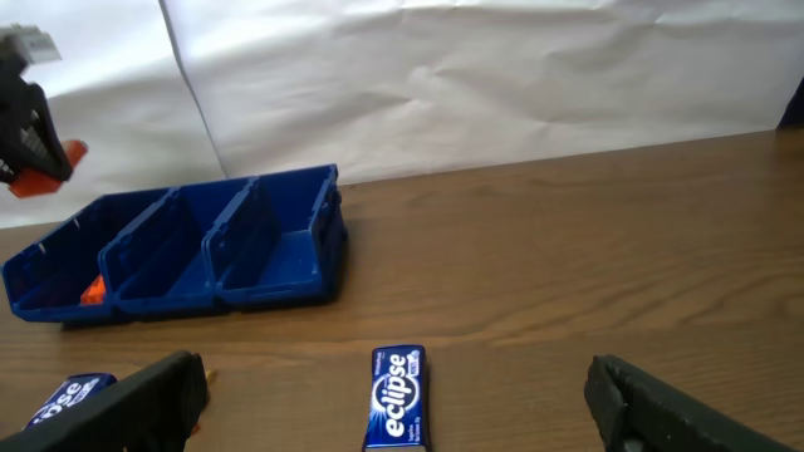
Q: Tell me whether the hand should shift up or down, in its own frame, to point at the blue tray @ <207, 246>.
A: down
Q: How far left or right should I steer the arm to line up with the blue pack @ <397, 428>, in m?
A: 0.003 meters left
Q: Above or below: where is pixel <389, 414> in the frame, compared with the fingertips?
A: below
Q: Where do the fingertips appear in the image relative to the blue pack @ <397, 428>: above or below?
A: above
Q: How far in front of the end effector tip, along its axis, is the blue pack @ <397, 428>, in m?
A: 0.082 meters
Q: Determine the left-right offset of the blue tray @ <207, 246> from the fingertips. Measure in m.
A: 0.172 meters left
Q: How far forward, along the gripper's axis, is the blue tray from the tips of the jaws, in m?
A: 0.233 meters
